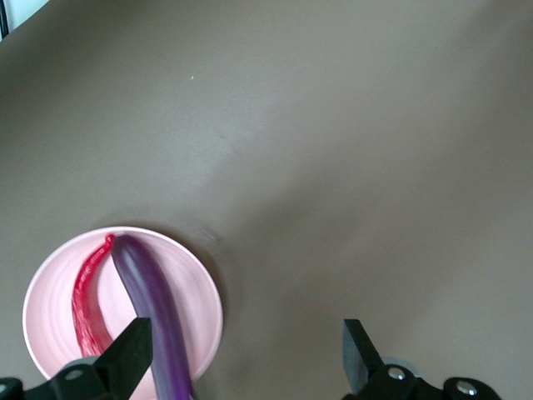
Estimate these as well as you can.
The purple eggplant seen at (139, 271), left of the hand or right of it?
My answer: left.
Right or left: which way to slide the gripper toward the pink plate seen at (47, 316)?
Left, I think.
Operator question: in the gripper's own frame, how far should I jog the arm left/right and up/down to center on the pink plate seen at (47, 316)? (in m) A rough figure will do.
You'd move 0.23 m left and 0.07 m down.
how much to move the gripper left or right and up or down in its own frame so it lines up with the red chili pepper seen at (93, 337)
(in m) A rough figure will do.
It's 0.17 m left and 0.09 m down.
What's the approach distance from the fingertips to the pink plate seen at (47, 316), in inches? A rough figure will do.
About 7 in.
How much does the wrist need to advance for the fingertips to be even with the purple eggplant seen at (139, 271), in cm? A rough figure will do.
Estimated 15 cm.
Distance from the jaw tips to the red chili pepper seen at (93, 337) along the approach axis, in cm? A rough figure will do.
Roughly 16 cm ahead of the tips.
